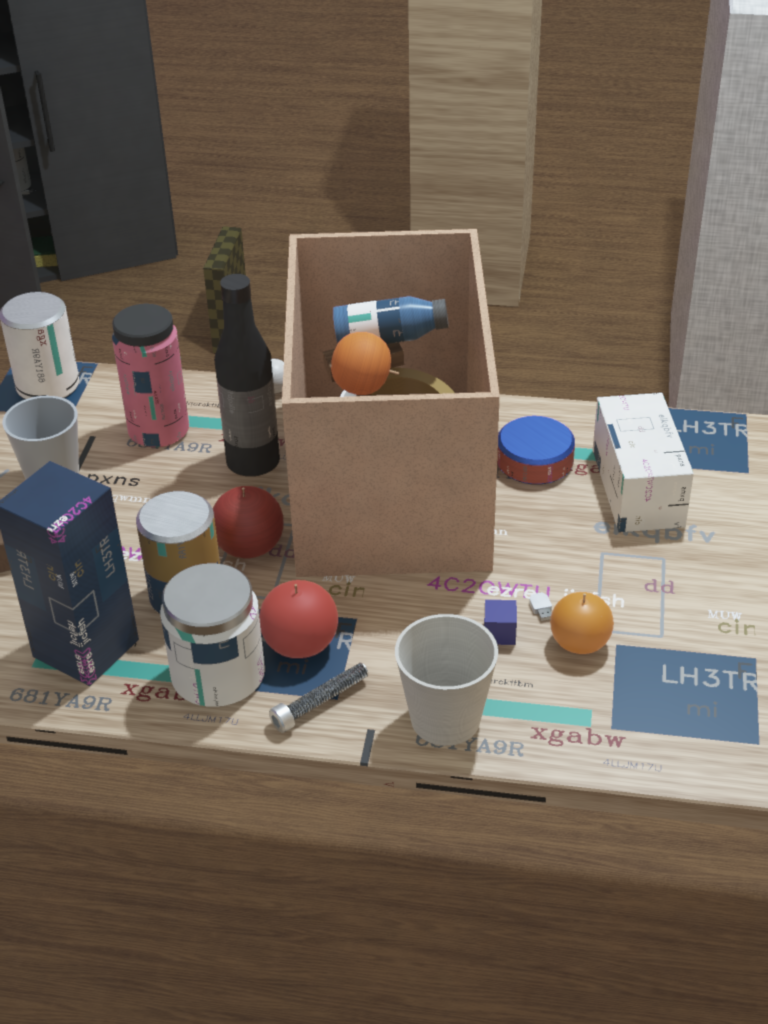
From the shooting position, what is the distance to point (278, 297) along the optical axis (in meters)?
3.22

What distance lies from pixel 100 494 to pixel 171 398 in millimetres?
341

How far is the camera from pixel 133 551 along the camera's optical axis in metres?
1.54

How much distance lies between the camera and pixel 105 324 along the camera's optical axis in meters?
3.15

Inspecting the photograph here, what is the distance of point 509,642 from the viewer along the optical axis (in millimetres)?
1432

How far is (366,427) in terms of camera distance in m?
1.39

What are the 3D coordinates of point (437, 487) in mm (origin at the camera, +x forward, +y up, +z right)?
(1437, 24, 52)

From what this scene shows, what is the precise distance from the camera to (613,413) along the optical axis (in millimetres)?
1585

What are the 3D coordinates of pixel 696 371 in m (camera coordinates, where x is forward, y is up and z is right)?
(2.569, 0.242, 0.539)

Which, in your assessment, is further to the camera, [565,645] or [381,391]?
[381,391]

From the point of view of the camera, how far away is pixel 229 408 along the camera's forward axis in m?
1.58

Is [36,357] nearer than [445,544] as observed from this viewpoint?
No

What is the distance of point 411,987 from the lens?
6.438 feet

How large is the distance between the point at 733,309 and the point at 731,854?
0.90 m

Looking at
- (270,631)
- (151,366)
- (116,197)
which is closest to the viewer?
(270,631)

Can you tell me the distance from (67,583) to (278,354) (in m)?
1.79

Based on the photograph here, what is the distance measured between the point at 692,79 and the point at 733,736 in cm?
301.1

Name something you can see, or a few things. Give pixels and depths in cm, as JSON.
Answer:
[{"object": "cup", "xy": [446, 664], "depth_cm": 136.6}, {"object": "jar", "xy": [150, 375], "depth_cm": 160.3}]
